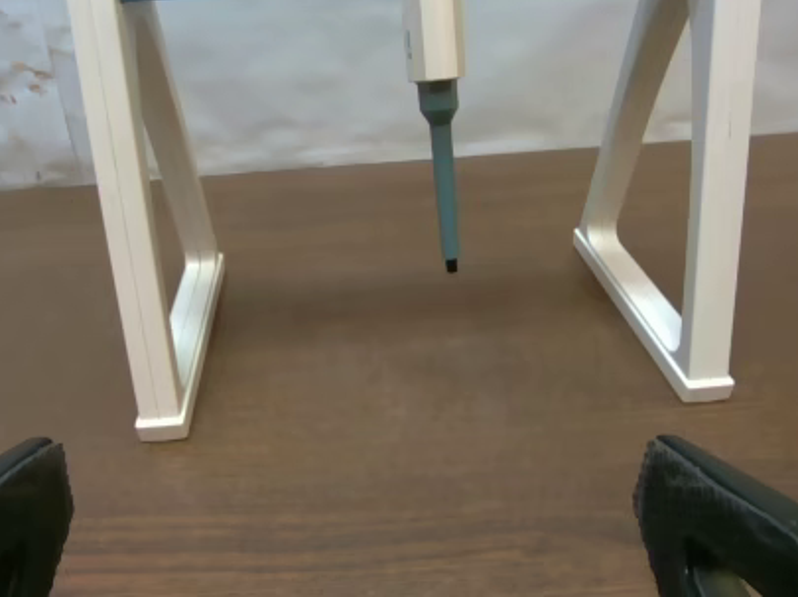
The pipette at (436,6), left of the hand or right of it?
That's right.

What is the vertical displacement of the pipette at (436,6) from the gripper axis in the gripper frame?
Jog 3.7 cm up.

